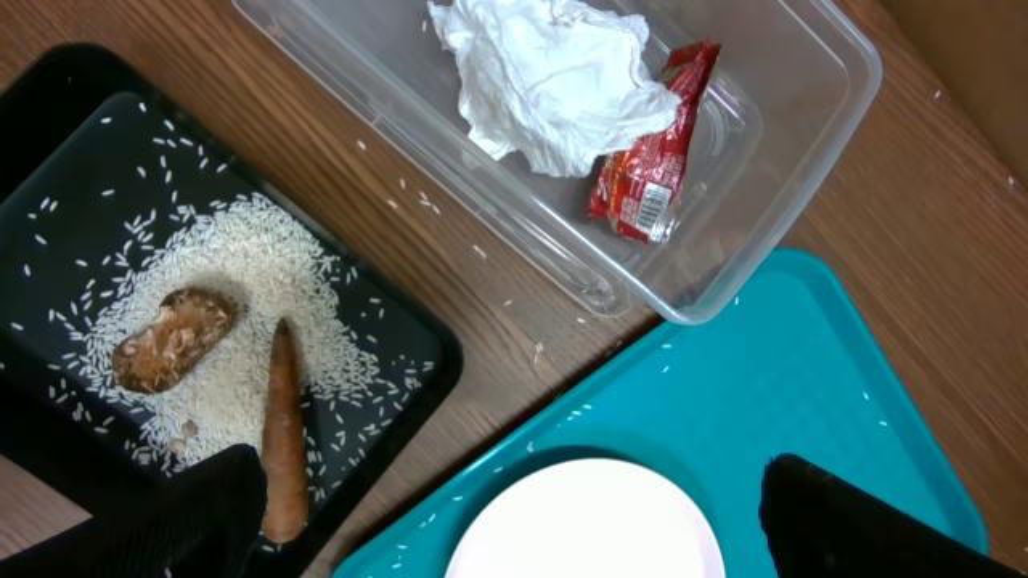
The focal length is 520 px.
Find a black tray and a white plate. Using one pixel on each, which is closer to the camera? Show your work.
Black tray: pixel (66, 159), depth ≈ 29.1 cm
White plate: pixel (595, 521), depth ≈ 34.0 cm
Depths: 29.1 < 34.0
Closer: black tray
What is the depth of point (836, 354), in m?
0.381
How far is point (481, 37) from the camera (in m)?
0.295
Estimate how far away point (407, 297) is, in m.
0.324
